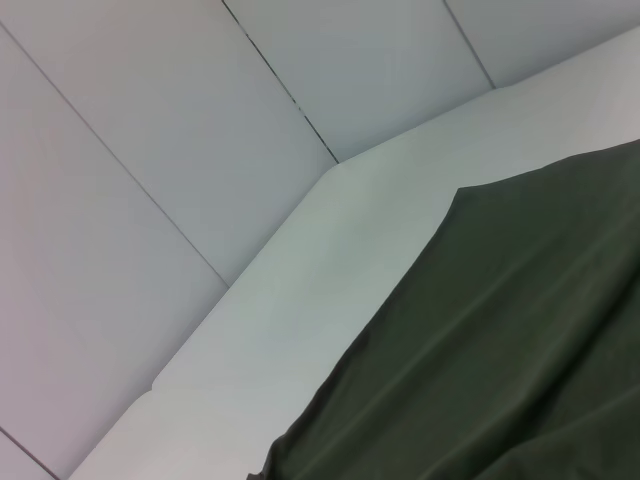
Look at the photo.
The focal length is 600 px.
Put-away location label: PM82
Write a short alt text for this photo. A dark green cloth lies on a white surface beside a pale panelled wall, seen at a tilt.
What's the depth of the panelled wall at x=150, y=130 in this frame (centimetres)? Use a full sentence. The range from the camera to the panelled wall at x=150, y=130 is 100.2 cm.
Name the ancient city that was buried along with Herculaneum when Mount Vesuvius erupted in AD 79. The city was Pompeii.
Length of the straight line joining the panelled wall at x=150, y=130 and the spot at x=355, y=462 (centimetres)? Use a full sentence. From the panelled wall at x=150, y=130 to the spot at x=355, y=462 it is 72.2 cm.
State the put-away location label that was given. The put-away location label is PM82.
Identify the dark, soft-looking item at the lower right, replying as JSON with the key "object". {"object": "cloth"}
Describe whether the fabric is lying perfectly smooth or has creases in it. The fabric has soft creases and folds running through it.
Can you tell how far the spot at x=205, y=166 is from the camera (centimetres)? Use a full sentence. The camera is separated from the spot at x=205, y=166 by 106.5 cm.
